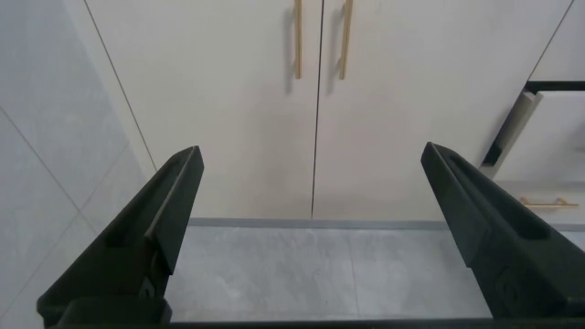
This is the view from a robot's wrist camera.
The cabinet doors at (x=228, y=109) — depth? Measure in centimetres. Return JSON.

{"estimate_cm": 58.3}

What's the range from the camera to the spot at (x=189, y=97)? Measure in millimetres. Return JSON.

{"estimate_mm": 565}

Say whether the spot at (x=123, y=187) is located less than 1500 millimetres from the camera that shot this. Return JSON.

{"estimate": true}

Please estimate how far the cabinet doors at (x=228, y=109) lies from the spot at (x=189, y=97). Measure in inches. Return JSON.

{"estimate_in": 3.0}

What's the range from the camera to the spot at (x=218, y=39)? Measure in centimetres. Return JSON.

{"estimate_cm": 49.1}

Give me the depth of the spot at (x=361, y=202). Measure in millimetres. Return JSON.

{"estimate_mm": 775}

